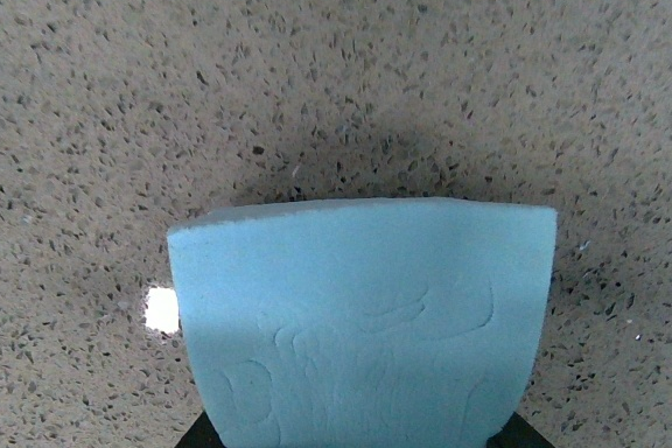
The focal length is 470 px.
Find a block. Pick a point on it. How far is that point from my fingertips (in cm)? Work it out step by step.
Where the fingertips would meet: at (335, 372), depth ≈ 10.0 cm
Block: at (363, 334), depth ≈ 7.1 cm
Forward = object depth − fingertip depth = 7.1 − 10.0 = -2.9 cm
Right of the fingertips ≈ 0.2 cm
Down from the fingertips ≈ -1.2 cm
Straight-line distance = √(forward² + right² + down²) = √((-2.9)² + 0.2² + (-1.2)²) = 3.1 cm
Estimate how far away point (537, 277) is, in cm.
7.1
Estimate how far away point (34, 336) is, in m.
0.142
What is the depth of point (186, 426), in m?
0.144
